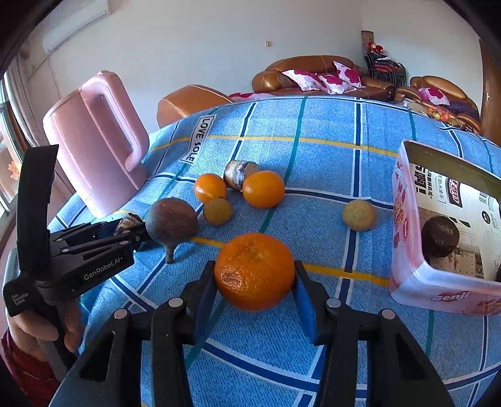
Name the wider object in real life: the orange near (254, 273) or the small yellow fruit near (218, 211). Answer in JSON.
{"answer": "orange"}
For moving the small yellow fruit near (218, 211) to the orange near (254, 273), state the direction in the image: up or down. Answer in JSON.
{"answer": "down"}
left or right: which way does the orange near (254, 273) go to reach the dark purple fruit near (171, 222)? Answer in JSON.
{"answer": "left"}
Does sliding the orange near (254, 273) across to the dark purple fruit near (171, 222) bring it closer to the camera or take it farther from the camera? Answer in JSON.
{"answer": "farther"}
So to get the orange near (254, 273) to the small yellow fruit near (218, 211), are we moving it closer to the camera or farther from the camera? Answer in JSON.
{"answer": "farther"}
